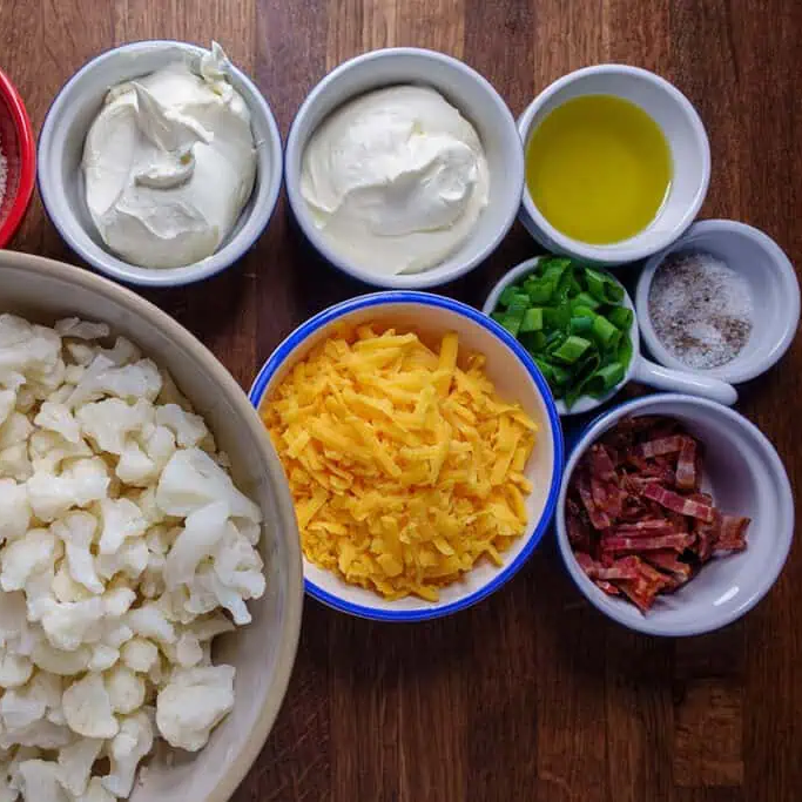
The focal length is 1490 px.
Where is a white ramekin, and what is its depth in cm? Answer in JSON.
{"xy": [637, 362], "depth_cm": 59.3}
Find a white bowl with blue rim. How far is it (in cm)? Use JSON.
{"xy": [506, 386], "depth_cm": 58.6}
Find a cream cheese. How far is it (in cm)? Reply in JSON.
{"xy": [169, 164], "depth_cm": 56.3}
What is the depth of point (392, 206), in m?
0.581
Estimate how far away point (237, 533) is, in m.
0.507
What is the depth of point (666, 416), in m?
0.602
